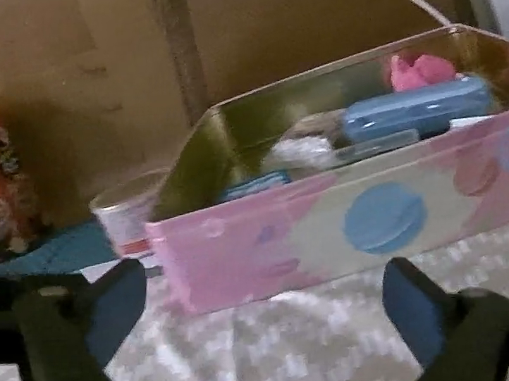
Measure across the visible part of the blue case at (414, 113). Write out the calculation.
Real size ≈ 13.9 cm
Edge pixels: (343, 130), (491, 96)
Apparent size = √((491 - 343)² + (130 - 96)²) = 152 px
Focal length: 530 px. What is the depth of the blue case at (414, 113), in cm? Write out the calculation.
Distance = focal length × real size / apparent size = 530 × 13.9 / 152 = 48.5 cm
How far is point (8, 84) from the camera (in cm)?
62.6
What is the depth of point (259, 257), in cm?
31.1
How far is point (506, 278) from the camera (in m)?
0.250
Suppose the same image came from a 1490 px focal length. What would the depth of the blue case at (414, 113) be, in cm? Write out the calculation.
Distance = focal length × real size / apparent size = 1490 × 13.9 / 152 = 136.3 cm
